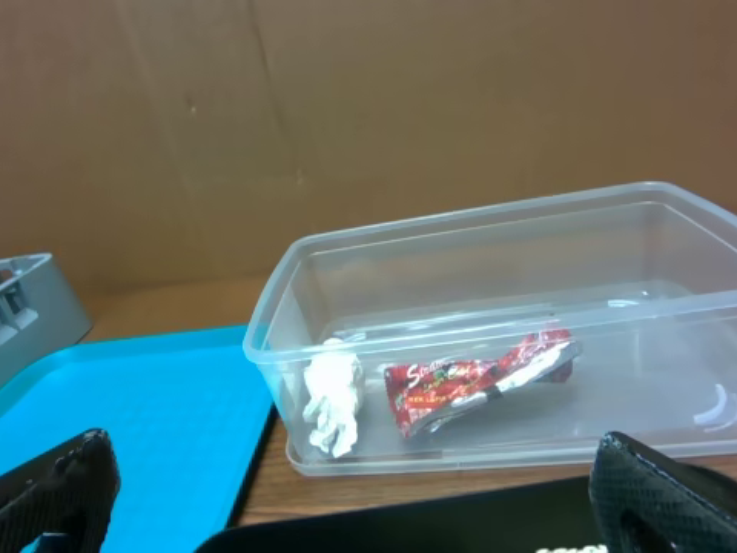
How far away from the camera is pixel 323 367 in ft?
0.94

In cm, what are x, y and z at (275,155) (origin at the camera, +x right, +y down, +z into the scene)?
(-11.1, -14.3, 58.9)

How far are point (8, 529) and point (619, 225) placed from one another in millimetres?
442

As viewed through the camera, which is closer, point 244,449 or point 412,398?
point 412,398

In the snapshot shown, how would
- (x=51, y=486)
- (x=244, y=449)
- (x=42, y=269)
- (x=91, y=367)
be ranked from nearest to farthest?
(x=51, y=486) < (x=244, y=449) < (x=91, y=367) < (x=42, y=269)

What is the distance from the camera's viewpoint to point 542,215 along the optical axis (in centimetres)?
42.1

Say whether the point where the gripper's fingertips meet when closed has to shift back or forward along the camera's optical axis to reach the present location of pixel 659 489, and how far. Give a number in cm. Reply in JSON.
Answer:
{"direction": "back", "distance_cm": 1.9}

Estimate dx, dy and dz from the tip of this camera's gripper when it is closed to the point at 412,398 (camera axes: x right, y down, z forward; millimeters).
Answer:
(30, 39, 208)

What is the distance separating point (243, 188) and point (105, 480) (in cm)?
55.3

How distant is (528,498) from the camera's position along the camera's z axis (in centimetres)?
24.9

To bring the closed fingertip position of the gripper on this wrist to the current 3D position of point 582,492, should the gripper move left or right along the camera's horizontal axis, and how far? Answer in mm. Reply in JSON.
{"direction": "right", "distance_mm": 109}

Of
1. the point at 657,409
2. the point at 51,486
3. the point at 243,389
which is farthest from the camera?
the point at 243,389

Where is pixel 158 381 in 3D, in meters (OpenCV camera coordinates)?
(-0.202, 0.101, 0.472)

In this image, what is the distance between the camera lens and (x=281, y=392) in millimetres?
301

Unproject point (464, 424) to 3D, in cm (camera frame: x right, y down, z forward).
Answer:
(6.1, 9.4, 31.9)

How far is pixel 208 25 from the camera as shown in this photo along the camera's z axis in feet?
1.73

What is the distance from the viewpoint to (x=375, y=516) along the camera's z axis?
250 millimetres

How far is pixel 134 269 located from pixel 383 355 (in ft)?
1.74

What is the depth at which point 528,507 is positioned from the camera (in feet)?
0.82

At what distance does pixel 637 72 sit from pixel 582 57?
0.195ft

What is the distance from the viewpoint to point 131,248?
670 millimetres

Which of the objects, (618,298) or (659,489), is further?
(618,298)

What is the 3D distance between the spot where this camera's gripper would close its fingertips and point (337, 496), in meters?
0.24

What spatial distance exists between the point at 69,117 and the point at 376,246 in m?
0.43

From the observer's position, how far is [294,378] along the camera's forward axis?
0.29m

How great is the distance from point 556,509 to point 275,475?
0.18 metres
